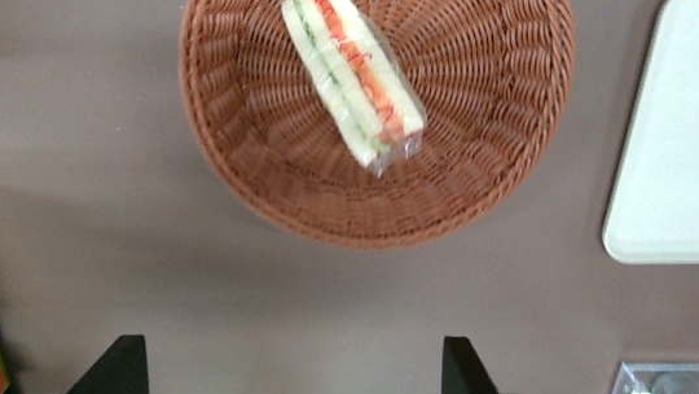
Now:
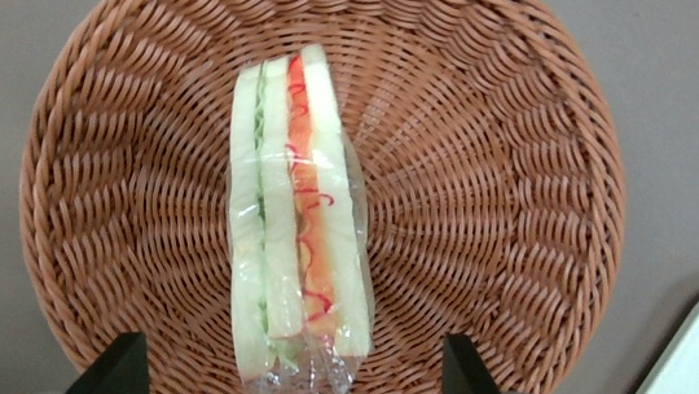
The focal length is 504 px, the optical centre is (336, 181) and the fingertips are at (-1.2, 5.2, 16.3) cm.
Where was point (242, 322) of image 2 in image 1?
[351, 139]
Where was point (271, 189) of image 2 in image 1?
[333, 65]
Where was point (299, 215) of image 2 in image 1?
[356, 72]
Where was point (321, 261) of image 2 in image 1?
[378, 90]
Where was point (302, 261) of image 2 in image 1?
[368, 95]
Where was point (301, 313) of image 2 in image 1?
[379, 120]
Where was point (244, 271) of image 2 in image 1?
[340, 115]
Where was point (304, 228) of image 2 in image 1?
[362, 78]
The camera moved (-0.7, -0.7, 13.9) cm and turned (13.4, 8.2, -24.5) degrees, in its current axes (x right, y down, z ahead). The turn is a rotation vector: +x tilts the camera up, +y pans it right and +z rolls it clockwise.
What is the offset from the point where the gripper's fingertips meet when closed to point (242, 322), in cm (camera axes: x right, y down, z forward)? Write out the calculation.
In image 1: (351, 139)
Lens distortion: small
Corrected for the turn = (351, 139) rotated by (-13.4, -8.2, 24.5) degrees = (271, 249)
Shift in y = 249 - 322 = -73 px
Pixels from centre = 249 - 181 = 68 px
Depth = (focal length * move down - pixels from centre * move ahead) / shift = (504 * (-0.7) - 68 * 13.9) / (-73) = (-352.8 - 945.2) / (-73) = -1298 / (-73) = 17.8 cm
Right of the camera = (x - centre x) * depth / focal length = (242 - 336) * 17.8 / 504 = -3.3 cm
Down from the camera = (y - centre y) * depth / focal length = (322 - 181) * 17.8 / 504 = 5.0 cm
From the fingertips = (right, down, depth) - fingertips = (-3.3, 5.0, 17.8) - (-1.2, 5.2, 16.3) = (-2.1, -0.2, 1.5) cm
Is that point where the fingertips would close? maybe
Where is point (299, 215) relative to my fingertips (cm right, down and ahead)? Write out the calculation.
In image 1: (356, 72)
Lens distortion: small
Corrected for the turn = (356, 72) rotated by (-13.4, -8.2, 24.5) degrees = (304, 191)
Shift in y = 191 - 215 = -24 px
Pixels from centre = 191 - 181 = 10 px
Depth = (focal length * move down - pixels from centre * move ahead) / shift = (504 * (-0.7) - 10 * 13.9) / (-24) = (-352.8 - 139) / (-24) = -491.8 / (-24) = 20.5 cm
Right of the camera = (x - centre x) * depth / focal length = (299 - 336) * 20.5 / 504 = -1.5 cm
Down from the camera = (y - centre y) * depth / focal length = (215 - 181) * 20.5 / 504 = 1.4 cm
From the fingertips = (right, down, depth) - fingertips = (-1.5, 1.4, 20.5) - (-1.2, 5.2, 16.3) = (-0.3, -3.8, 4.2) cm
Is that point where the fingertips would close? no
